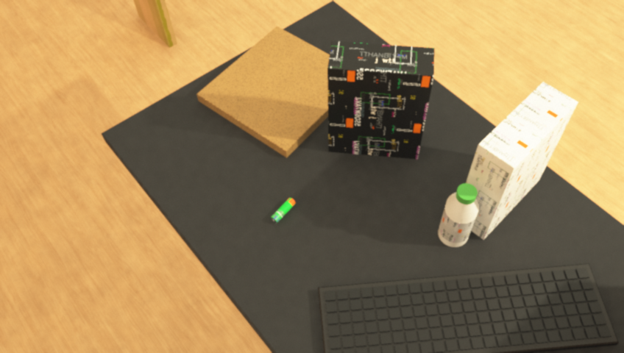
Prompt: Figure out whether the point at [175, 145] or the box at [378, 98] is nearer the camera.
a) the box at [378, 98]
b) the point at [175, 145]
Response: a

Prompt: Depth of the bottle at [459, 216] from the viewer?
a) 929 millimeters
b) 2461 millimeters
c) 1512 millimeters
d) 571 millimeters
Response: a

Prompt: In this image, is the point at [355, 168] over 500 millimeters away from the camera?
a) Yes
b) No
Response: a

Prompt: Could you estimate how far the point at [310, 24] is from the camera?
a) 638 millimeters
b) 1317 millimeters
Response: b

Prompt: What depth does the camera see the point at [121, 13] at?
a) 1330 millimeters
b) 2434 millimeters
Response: b

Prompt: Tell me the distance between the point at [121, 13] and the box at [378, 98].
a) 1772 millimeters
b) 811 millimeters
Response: a

